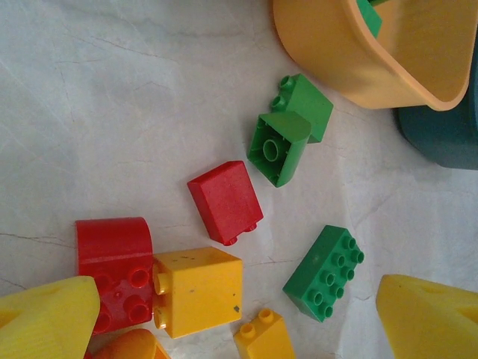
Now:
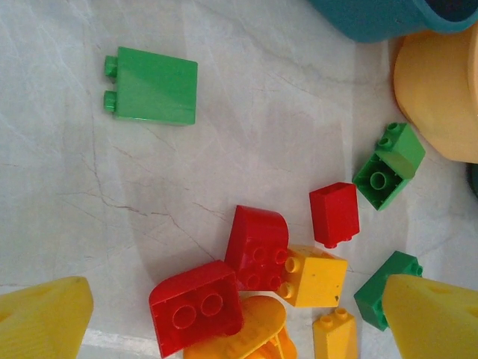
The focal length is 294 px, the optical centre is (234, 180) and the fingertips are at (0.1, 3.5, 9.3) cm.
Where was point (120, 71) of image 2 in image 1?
out of view
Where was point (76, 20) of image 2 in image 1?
out of view
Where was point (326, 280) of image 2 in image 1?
[213, 292]
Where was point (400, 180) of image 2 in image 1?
[289, 145]
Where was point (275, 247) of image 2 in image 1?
[128, 268]
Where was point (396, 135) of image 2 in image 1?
[290, 91]
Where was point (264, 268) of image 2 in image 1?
[118, 298]
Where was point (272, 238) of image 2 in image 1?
[123, 256]
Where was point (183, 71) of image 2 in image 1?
out of view
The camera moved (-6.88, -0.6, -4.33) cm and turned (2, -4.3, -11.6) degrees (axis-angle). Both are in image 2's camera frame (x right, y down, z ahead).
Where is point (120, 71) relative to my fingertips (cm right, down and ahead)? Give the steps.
Same point in image 1: out of view, so can't triangulate
Estimated depth: about 13.2 cm
Right of the camera = (x - centre x) * depth / focal length = (120 - 234) * 13.2 / 294 = -5.1 cm
Down from the camera = (y - centre y) * depth / focal length = (71 - 180) * 13.2 / 294 = -4.9 cm
From the fingertips = (right, down, depth) - fingertips = (-5.1, -4.9, 13.2) - (0.1, 3.5, 9.3) = (-5.2, -8.4, 3.9) cm
If I closed now, would that point be between the fingertips? no
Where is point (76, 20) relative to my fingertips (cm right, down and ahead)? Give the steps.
Same point in image 1: out of view, so can't triangulate
Estimated depth: about 13.4 cm
Right of the camera = (x - centre x) * depth / focal length = (76 - 234) * 13.4 / 294 = -7.2 cm
Down from the camera = (y - centre y) * depth / focal length = (20 - 180) * 13.4 / 294 = -7.3 cm
From the fingertips = (right, down, depth) - fingertips = (-7.2, -7.3, 13.4) - (0.1, 3.5, 9.3) = (-7.3, -10.8, 4.1) cm
If I closed now, would that point be between the fingertips? no
